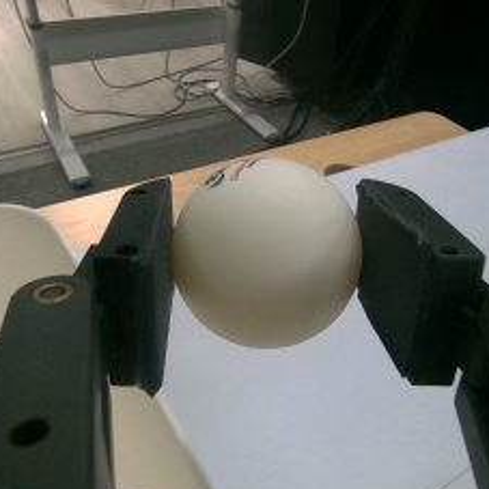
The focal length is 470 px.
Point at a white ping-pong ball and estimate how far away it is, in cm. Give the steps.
Pixel: (263, 238)
Edge pixels: (267, 160), (267, 347)
Size in pixels = 347 − 160 = 187 px
Physical size ≈ 4.3 cm
Depth = focal length × physical size / size in pixels = 470 × 4.3 / 187 = 10.8 cm
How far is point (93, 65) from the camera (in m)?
2.402
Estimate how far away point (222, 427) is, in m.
0.300
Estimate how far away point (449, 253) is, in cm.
8.3
